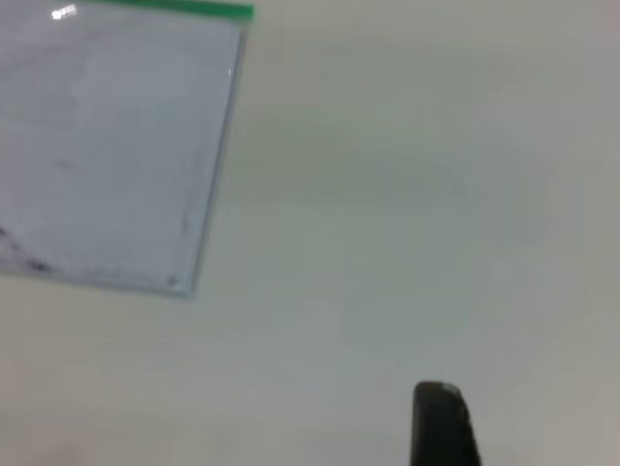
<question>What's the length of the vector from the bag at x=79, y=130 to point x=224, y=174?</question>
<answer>Approx. 4.3 in</answer>
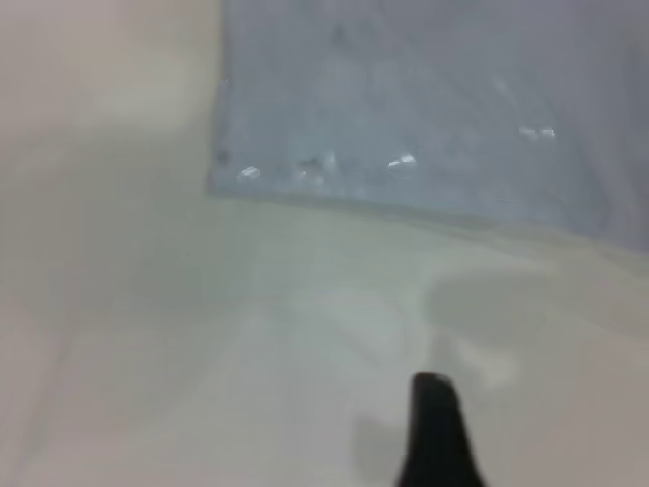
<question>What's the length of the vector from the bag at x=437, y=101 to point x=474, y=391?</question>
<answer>Approx. 5.0 in</answer>
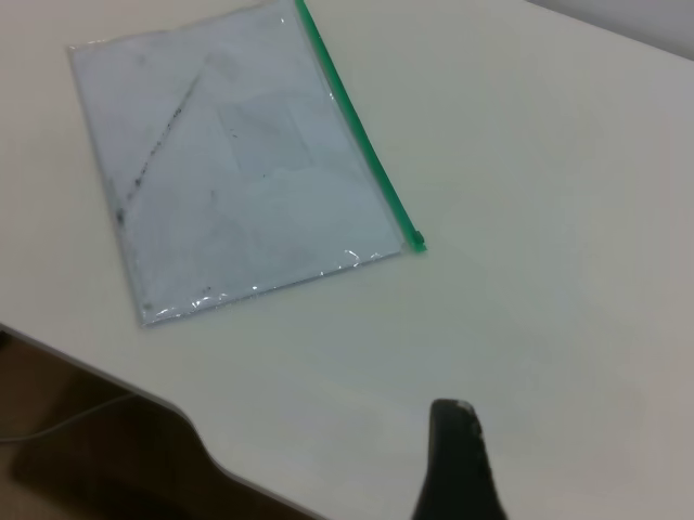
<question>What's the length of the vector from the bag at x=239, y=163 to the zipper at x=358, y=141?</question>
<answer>Approx. 4.4 in</answer>
